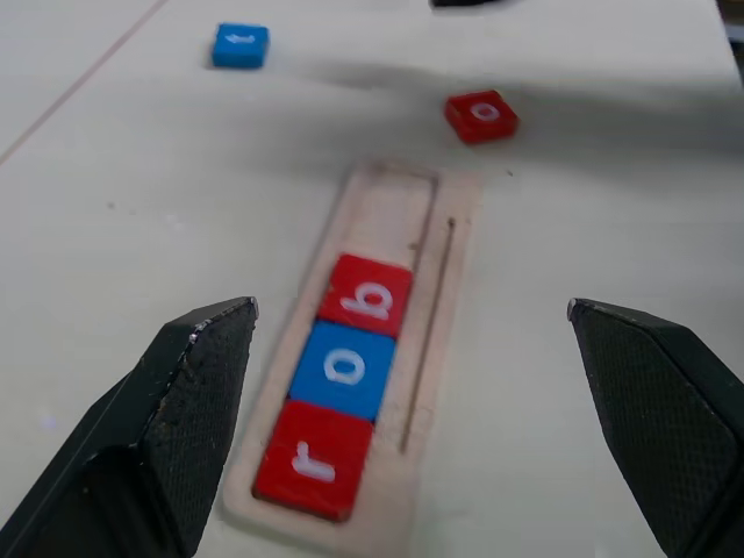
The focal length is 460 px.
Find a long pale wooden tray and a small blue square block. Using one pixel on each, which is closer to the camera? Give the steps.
Long pale wooden tray: at (403, 215), depth ≈ 20.8 cm
Small blue square block: at (342, 372), depth ≈ 16.2 cm
Depths: 16.2 < 20.8
Answer: small blue square block
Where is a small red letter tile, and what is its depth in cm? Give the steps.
Location: (310, 467)
Opposite edges: (299, 508), (329, 409)
Span in pixels = √((329 - 299)² + (508 - 409)²) = 103 px
True span ≈ 3.1 cm
Distance from the camera = focal length · true span / span in pixels = 460 · 3.1 / 103 = 13.8 cm
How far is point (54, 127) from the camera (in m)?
0.226
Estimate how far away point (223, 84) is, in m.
0.253
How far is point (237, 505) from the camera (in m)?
0.141
